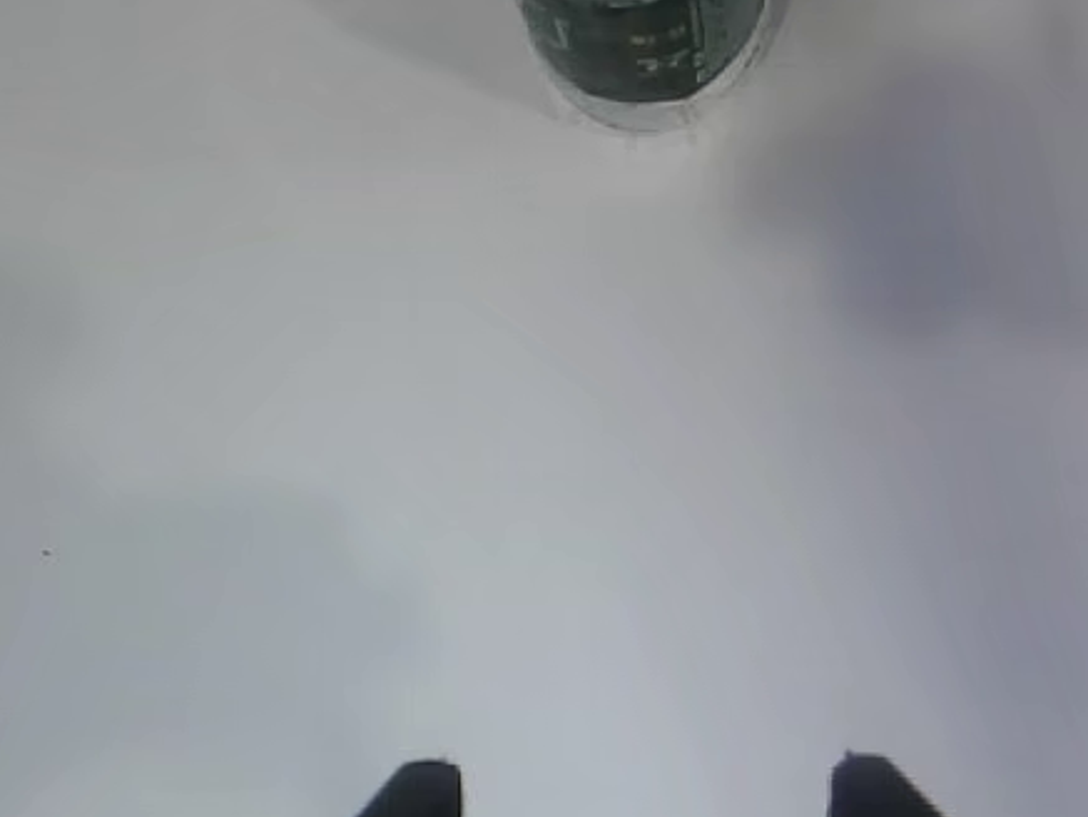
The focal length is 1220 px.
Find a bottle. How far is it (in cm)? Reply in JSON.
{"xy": [636, 43], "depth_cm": 26.2}
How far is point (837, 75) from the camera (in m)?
0.32
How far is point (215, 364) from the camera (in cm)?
33.6
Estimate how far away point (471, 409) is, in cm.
32.5
